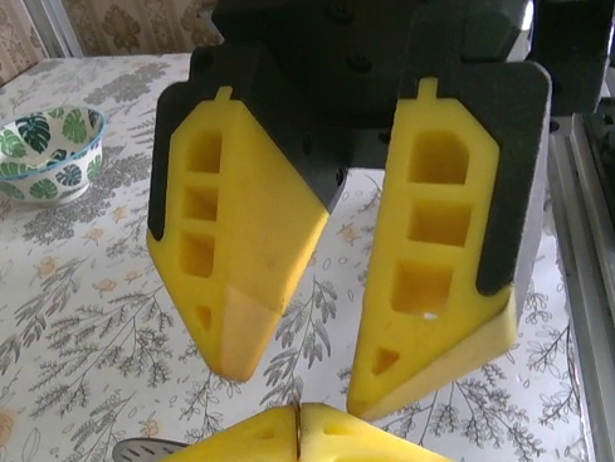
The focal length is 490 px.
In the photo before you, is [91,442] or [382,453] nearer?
[382,453]

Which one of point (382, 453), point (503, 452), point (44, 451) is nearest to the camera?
point (382, 453)

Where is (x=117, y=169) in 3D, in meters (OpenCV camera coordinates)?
(-0.187, -0.061, 0.478)

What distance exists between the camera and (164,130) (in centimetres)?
11.9

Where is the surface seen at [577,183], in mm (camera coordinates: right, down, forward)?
(208, -37, 383)

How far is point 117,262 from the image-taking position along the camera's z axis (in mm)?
371

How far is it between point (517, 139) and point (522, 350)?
0.224 metres

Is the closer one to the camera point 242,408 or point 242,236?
point 242,236

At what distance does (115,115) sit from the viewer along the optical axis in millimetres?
578

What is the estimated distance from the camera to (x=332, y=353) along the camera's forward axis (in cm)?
28.6

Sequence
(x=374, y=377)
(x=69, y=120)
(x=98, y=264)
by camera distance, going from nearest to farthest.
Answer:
1. (x=374, y=377)
2. (x=98, y=264)
3. (x=69, y=120)

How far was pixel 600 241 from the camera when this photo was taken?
0.333m

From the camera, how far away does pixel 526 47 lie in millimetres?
90

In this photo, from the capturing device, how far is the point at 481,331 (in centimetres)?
8.4

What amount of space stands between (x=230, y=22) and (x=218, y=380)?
21.4 cm

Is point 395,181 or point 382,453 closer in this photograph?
point 382,453

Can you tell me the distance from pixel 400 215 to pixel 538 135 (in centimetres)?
2.6

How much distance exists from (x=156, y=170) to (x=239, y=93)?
1.09 inches

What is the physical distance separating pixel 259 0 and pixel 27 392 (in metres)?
0.280

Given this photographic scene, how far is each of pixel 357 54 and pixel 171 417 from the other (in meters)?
0.224

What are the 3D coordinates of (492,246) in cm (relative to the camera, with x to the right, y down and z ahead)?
(3.1, 0.3, 8.3)

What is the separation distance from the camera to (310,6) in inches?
4.29

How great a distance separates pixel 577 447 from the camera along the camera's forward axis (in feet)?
0.754
